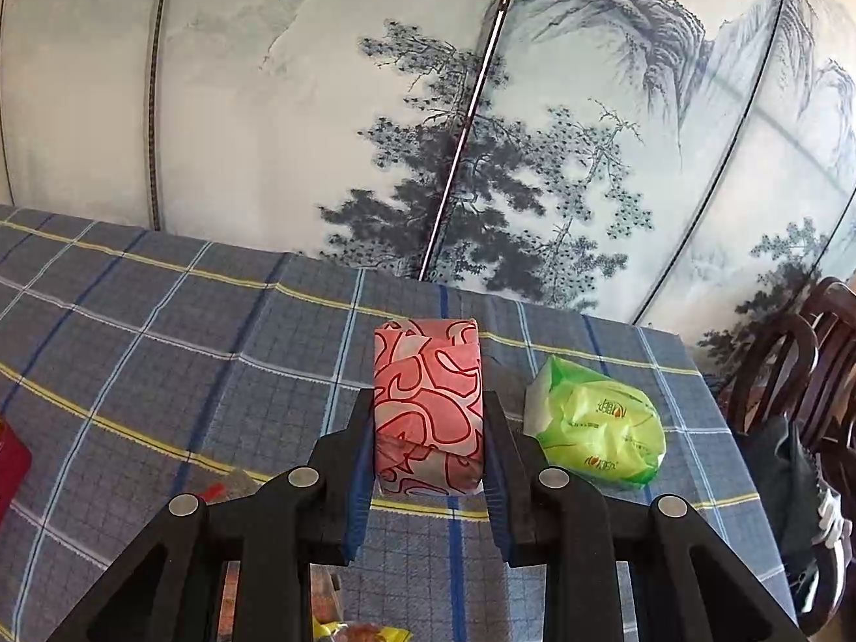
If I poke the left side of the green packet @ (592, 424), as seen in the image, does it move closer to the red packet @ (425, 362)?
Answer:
no
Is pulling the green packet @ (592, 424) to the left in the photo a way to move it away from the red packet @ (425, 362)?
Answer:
no
